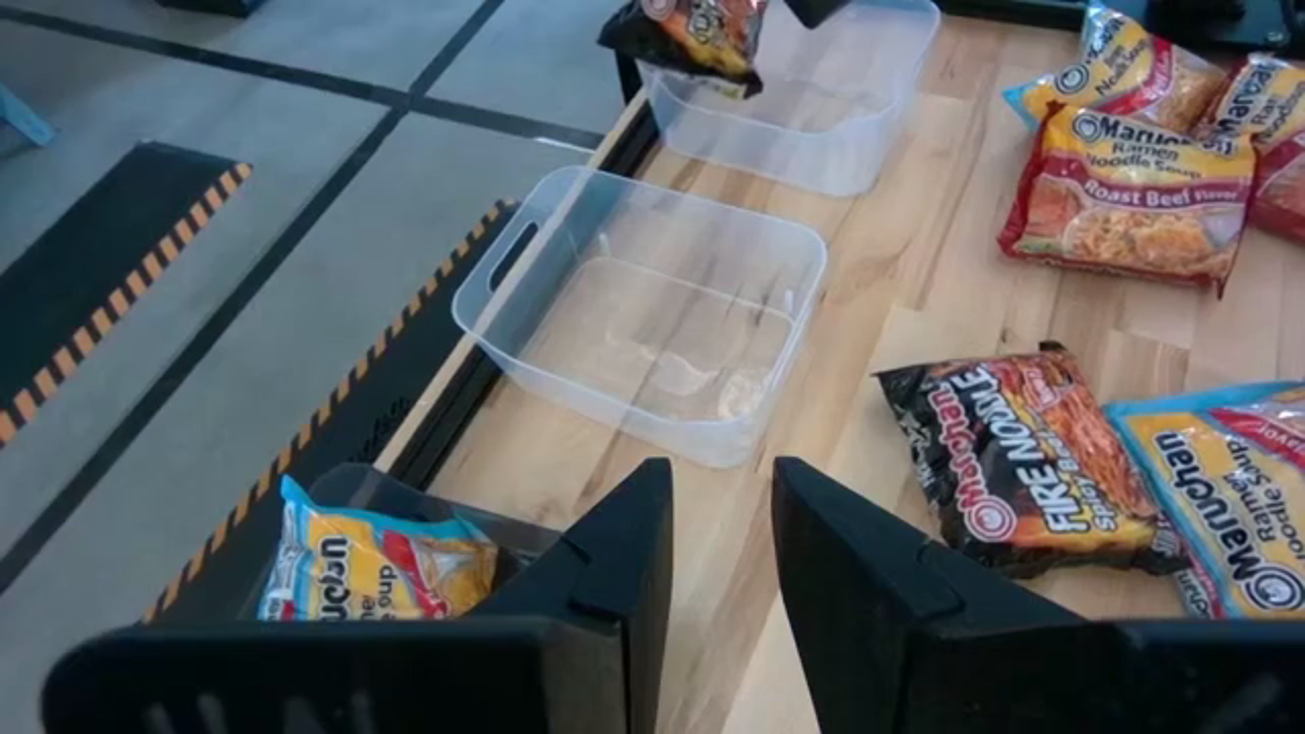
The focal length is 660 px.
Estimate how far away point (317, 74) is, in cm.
218.5
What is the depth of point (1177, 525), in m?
0.332
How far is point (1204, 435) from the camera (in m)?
0.345
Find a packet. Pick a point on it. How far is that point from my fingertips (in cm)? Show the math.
Where the fingertips would meet: pixel (719, 489), depth ≈ 11.0 cm
Packet: pixel (1034, 492), depth ≈ 33.3 cm
Ahead = object depth - fingertip depth = 33.3 - 11.0 = 22.3 cm
Right of the fingertips ≈ 18.1 cm
Down from the fingertips ≈ 4.1 cm
Distance = sqrt(ahead^2 + right^2 + down^2) = sqrt(22.3^2 + 18.1^2 + 4.1^2) = 29.0 cm
